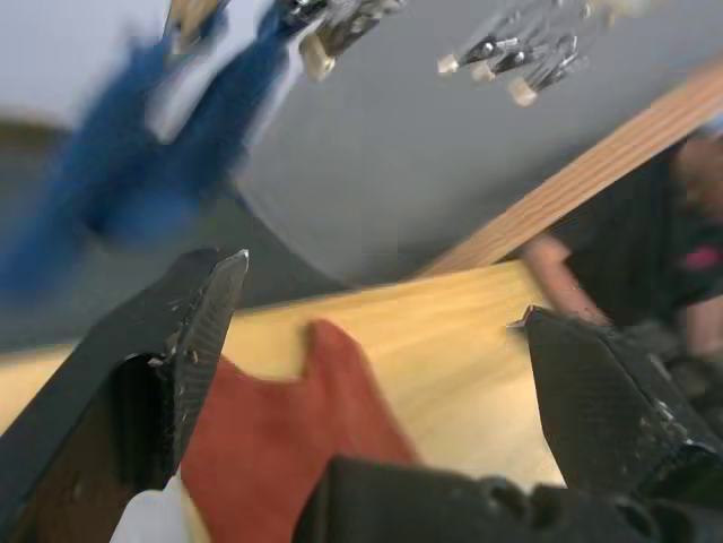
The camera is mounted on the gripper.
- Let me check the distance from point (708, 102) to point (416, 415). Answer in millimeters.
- 730 millimeters or so.
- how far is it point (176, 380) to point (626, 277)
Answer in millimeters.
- Close to 1015 millimeters.
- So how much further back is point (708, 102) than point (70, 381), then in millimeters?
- Around 639 millimeters deeper.
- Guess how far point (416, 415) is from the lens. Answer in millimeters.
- Roughly 340 millimeters from the viewpoint.
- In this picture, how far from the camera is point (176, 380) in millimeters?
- 63 millimeters from the camera.
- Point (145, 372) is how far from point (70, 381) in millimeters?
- About 9 millimeters.
